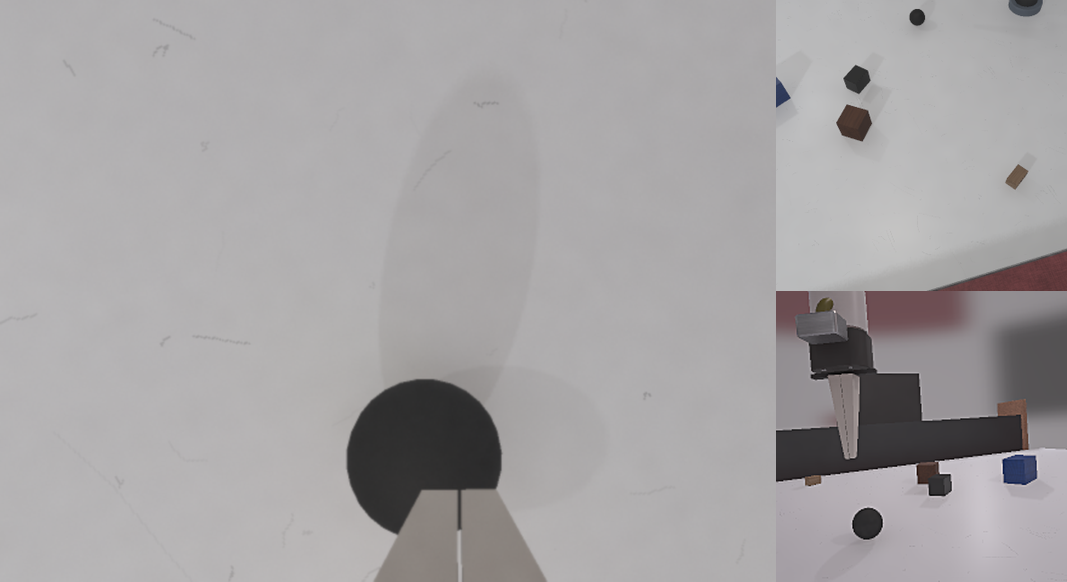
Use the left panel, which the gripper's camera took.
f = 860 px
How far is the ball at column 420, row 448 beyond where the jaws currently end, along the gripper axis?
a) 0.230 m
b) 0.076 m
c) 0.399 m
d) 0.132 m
b) 0.076 m

